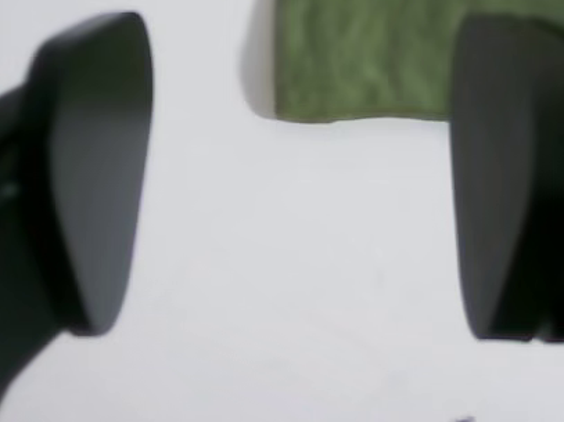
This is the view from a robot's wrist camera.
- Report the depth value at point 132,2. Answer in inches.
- 8.1 inches
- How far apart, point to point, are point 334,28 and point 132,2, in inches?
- 2.2 inches
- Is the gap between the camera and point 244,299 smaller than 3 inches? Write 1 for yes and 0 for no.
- 0
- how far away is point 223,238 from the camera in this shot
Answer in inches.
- 7.9 inches
